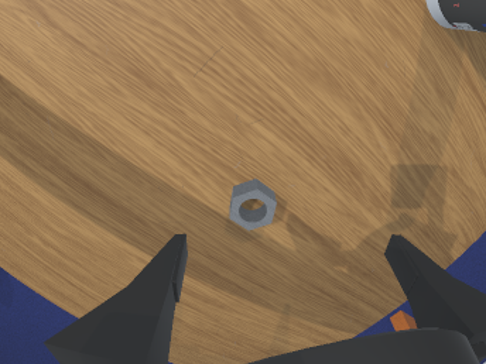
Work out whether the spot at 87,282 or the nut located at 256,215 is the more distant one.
spot at 87,282
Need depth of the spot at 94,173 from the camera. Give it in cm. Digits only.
21.8
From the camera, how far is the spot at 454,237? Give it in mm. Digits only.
266
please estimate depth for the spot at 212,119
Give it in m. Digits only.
0.201
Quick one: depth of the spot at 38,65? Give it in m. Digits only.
0.174
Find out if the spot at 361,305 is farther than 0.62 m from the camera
No
